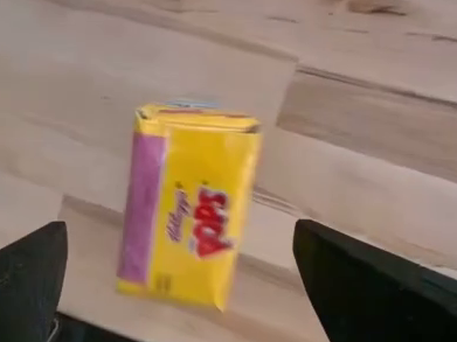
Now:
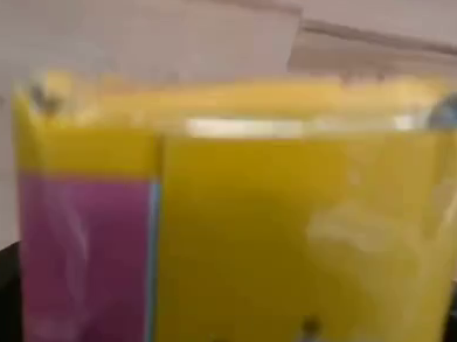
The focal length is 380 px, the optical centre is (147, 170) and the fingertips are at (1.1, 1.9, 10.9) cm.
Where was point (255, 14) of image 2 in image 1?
[268, 59]
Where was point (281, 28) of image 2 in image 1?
[282, 69]
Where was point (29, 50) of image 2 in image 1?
[127, 71]
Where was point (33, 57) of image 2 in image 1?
[129, 75]
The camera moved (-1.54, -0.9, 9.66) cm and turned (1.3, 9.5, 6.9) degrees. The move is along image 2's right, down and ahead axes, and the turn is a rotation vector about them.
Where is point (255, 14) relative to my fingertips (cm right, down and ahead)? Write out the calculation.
Same point in image 1: (268, 59)
Lens distortion: small
Corrected for the turn = (268, 59) rotated by (-1.3, -9.5, -6.9) degrees = (188, 63)
Disparity in x = 188 - 255 = -67 px
Pixels from centre = 188 - 147 = 41 px
Depth = (focal length * move right - pixels from centre * move ahead) / disparity = (380 * (-1.54) - 41 * 9.66) / (-67) = (-585.2 - 396.06) / (-67) = -981.26 / (-67) = 14.6 cm
Right of the camera = (x - centre x) * depth / focal length = (255 - 147) * 14.6 / 380 = 4.1 cm
Down from the camera = (y - centre y) * depth / focal length = (14 - 170) * 14.6 / 380 = -6.0 cm
From the fingertips = (right, down, depth) - fingertips = (4.1, -6.0, 14.6) - (1.1, 1.9, 10.9) = (3.0, -7.9, 3.7) cm
Between the fingers? no
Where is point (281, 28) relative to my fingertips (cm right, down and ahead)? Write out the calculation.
Same point in image 1: (282, 69)
Lens distortion: small
Corrected for the turn = (282, 69) rotated by (-1.3, -9.5, -6.9) degrees = (202, 71)
Disparity in x = 202 - 281 = -79 px
Pixels from centre = 202 - 147 = 55 px
Depth = (focal length * move right - pixels from centre * move ahead) / disparity = (380 * (-1.54) - 55 * 9.66) / (-79) = (-585.2 - 531.3) / (-79) = -1116.5 / (-79) = 14.1 cm
Right of the camera = (x - centre x) * depth / focal length = (281 - 147) * 14.1 / 380 = 5.0 cm
Down from the camera = (y - centre y) * depth / focal length = (28 - 170) * 14.1 / 380 = -5.3 cm
From the fingertips = (right, down, depth) - fingertips = (5.0, -5.3, 14.1) - (1.1, 1.9, 10.9) = (3.9, -7.2, 3.2) cm
Between the fingers? no
